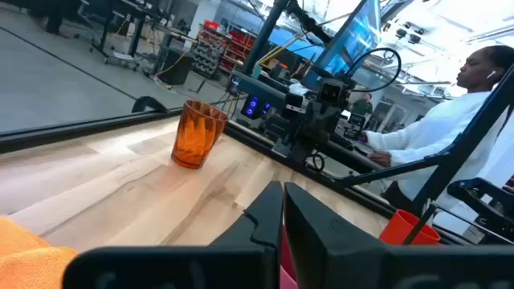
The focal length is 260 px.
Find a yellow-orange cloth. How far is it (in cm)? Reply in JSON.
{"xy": [34, 262], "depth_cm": 20.2}
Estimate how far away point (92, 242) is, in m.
0.263
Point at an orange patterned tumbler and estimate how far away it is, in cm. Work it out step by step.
Location: (204, 120)
Edge pixels: (177, 130), (215, 140)
Size in pixels = √((215 − 177)² + (140 − 130)²) = 39 px
Actual size ≈ 7.4 cm
Depth = focal length × actual size ÷ size in pixels = 260 × 7.4 ÷ 39 = 49.3 cm
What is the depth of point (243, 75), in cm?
124.7
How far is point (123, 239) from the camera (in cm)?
28.2
